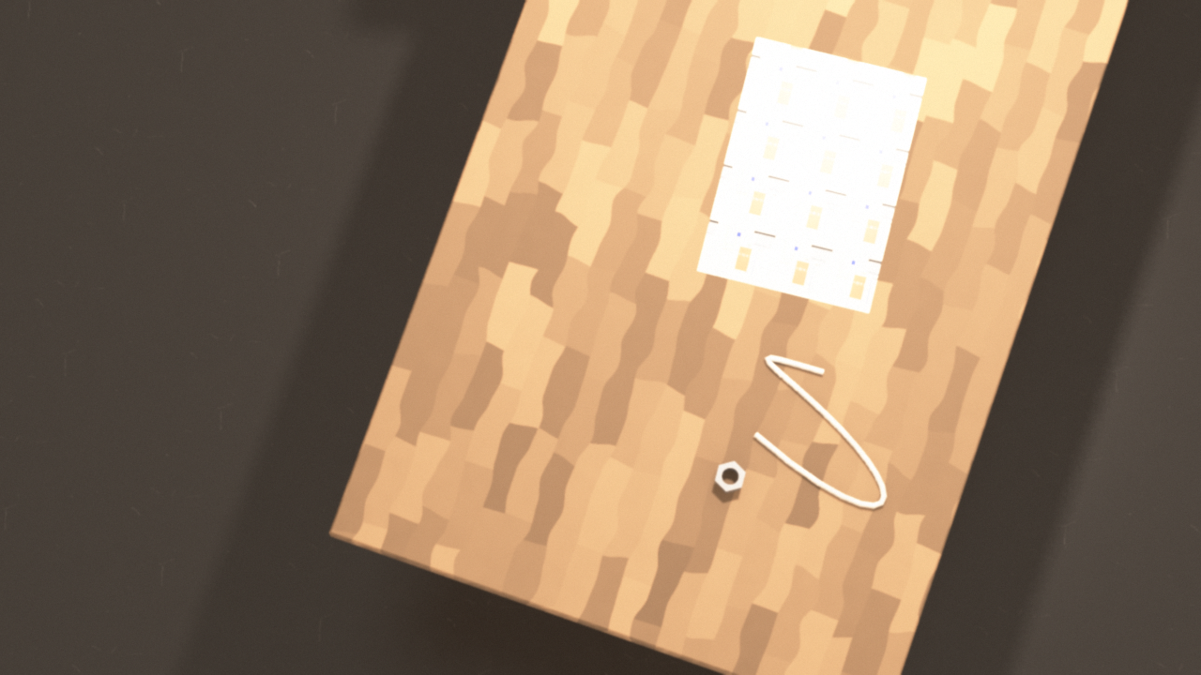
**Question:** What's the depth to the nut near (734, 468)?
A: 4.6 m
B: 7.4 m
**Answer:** A

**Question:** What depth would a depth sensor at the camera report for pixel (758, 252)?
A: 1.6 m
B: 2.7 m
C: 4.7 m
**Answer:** C

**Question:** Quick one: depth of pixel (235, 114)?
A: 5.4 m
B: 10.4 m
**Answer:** A

